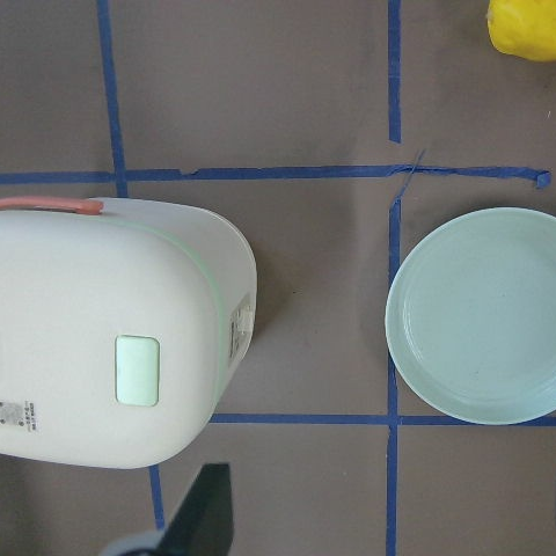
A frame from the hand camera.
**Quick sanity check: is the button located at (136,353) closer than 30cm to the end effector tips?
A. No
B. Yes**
B. Yes

